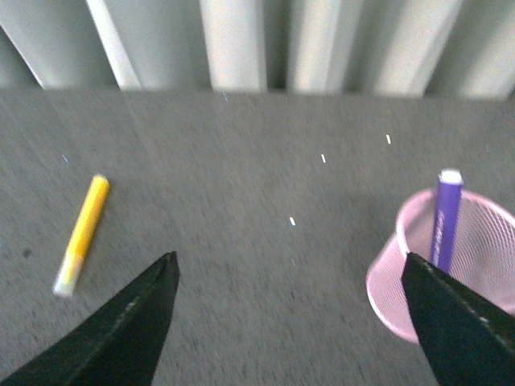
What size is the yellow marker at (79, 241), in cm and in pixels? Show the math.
True span ~ 13.2 cm
Edges: (60, 295), (103, 176)
Span in pixels = sqrt((103 - 60)**2 + (295 - 176)**2) = 127 px
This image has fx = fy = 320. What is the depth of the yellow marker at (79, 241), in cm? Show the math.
Distance = focal length * true span / span in pixels = 320 * 13.2 / 127 = 33.3 cm
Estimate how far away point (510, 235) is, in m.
0.211
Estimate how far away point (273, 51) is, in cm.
45.3
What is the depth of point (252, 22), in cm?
39.0
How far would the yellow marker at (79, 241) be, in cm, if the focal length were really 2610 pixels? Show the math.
Distance = focal length * true span / span in pixels = 2610 * 13.2 / 127 = 271.3 cm
